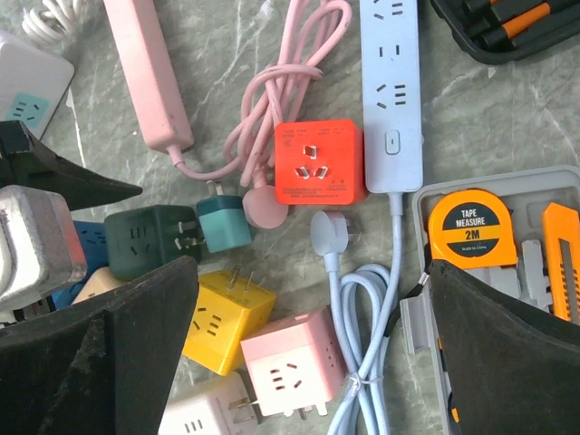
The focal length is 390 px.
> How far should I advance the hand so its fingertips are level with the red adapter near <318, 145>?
The red adapter near <318, 145>: 13.8 cm.
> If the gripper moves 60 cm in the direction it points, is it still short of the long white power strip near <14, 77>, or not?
No
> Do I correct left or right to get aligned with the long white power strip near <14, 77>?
Left, that's it.
